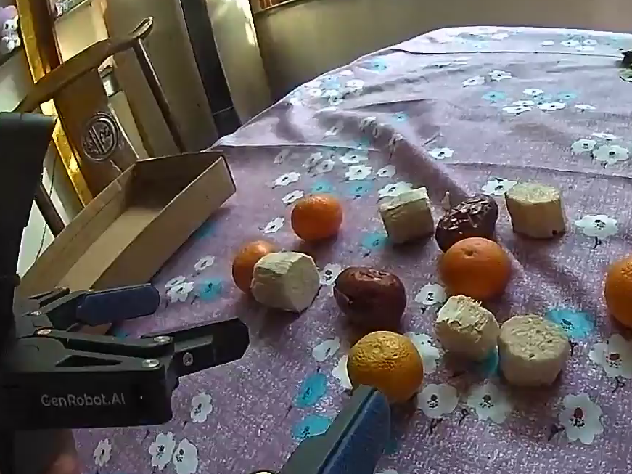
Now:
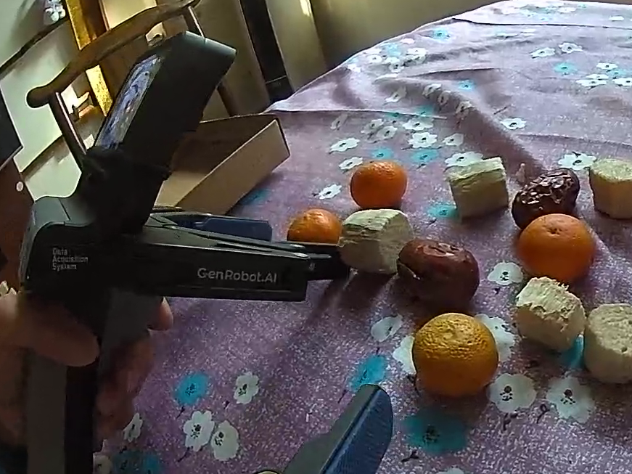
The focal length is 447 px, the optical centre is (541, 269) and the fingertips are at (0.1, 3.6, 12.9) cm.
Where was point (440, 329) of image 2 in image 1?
[369, 345]
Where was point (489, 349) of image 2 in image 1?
[413, 361]
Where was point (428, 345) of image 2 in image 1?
[359, 360]
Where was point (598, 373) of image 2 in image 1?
[512, 379]
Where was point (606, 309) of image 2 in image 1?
[517, 321]
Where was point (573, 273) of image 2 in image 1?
[490, 290]
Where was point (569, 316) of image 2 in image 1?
[482, 328]
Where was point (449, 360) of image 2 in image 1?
[377, 372]
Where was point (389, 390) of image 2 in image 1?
[330, 403]
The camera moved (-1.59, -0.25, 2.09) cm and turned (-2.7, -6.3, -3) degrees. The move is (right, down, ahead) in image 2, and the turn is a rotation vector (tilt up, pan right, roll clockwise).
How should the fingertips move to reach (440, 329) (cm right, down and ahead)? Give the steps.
Match in image 1: (369, 345)
Lens distortion: too large to triangulate
Depth ≈ 16.4 cm
Right of the camera = (x − centre x) × depth ÷ focal length = (440 − 541) × 16.4 ÷ 447 = -3.7 cm
Down from the camera = (y − centre y) × depth ÷ focal length = (329 − 269) × 16.4 ÷ 447 = 2.2 cm
From the fingertips = (right, down, depth) − fingertips = (-3.7, 2.2, 16.4) − (0.1, 3.6, 12.9) = (-3.8, -1.4, 3.5) cm
Between the fingers? no
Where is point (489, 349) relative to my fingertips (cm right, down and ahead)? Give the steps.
Match in image 1: (413, 361)
Lens distortion: too large to triangulate
Depth ≈ 16.5 cm
Right of the camera = (x − centre x) × depth ÷ focal length = (489 − 541) × 16.5 ÷ 447 = -1.9 cm
Down from the camera = (y − centre y) × depth ÷ focal length = (349 − 269) × 16.5 ÷ 447 = 3.0 cm
From the fingertips = (right, down, depth) − fingertips = (-1.9, 3.0, 16.5) − (0.1, 3.6, 12.9) = (-2.0, -0.6, 3.6) cm
Between the fingers? no
